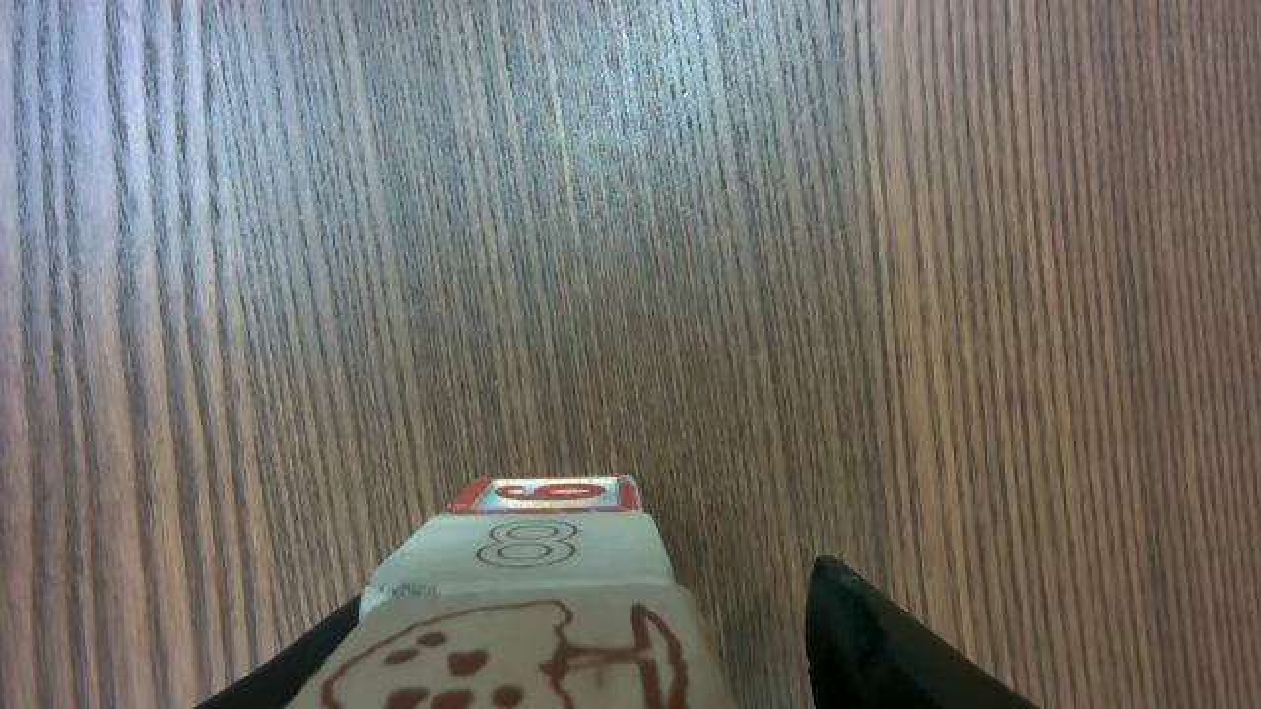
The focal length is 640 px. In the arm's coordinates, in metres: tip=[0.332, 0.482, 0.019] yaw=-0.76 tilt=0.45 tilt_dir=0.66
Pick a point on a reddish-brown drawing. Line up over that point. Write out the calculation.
Reddish-brown drawing: pixel (493, 668)
Spot straight below the gripper: (614, 537)
Gap right in the picture: about -0.013 m
Gap up in the picture: about 0.010 m (measured in the arm's xy plane; from this camera angle, the point appears below the landing spot)
Picture right, in the arm's axes = (cos(yaw), sin(yaw)) = (cos(-0.76), sin(-0.76)) = (0.725, -0.689)
Picture up, in the arm's axes = (-sin(yaw), cos(yaw)) = (0.689, 0.725)
Move = gap right * picture right + gap up * picture up = -0.013 * (0.725, -0.689) + 0.010 * (0.689, 0.725) = (-0.003, 0.016) m
Goal = tip + move = (0.332, 0.482) + (-0.003, 0.016) = (0.329, 0.498) m
Distance to move = sqrt((-0.003)^2 + 0.016^2) = 0.016 m
Lined up before the move (within 0.02 m)? 0.016 < 0.02, so yes
